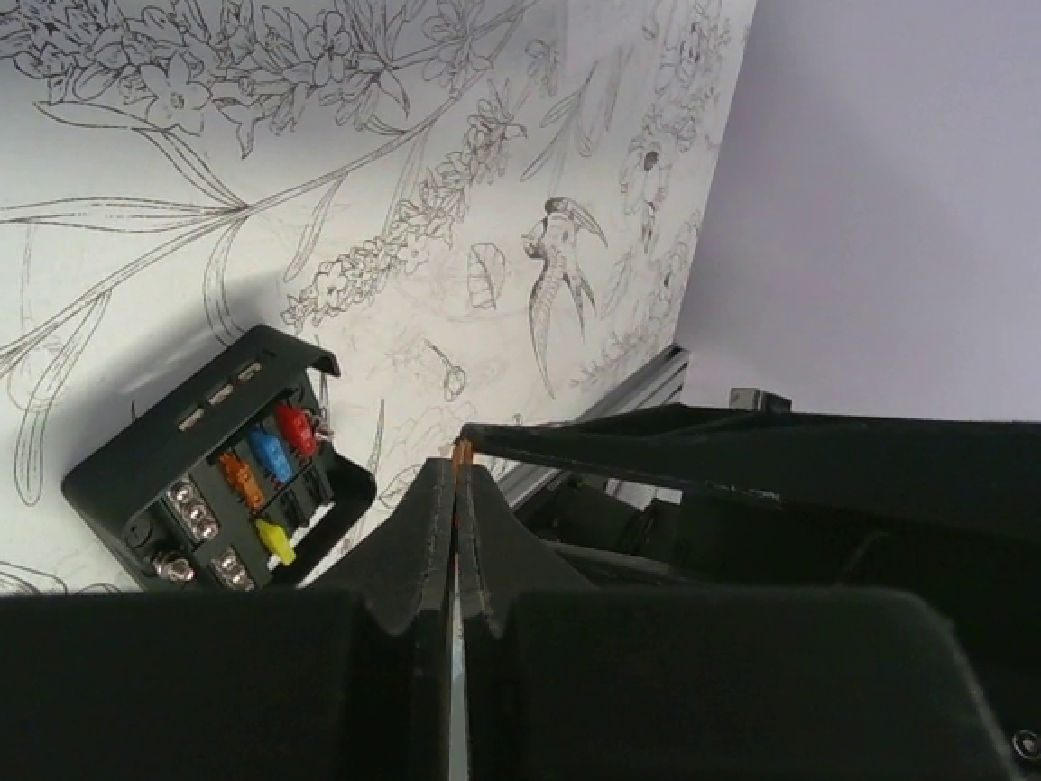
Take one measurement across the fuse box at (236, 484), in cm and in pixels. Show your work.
True size ≈ 8.3 cm
Edges: (129, 569), (323, 417)
Size in pixels = √((323 - 129)² + (569 - 417)²) = 246 px
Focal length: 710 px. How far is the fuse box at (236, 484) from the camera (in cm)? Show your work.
Distance = focal length · true size / size in pixels = 710 · 8.3 / 246 = 24.0 cm
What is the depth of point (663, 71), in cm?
46.9
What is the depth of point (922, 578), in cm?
14.9
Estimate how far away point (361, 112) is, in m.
0.258
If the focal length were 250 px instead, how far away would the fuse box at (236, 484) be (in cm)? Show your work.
Distance = focal length · true size / size in pixels = 250 · 8.3 / 246 = 8.4 cm
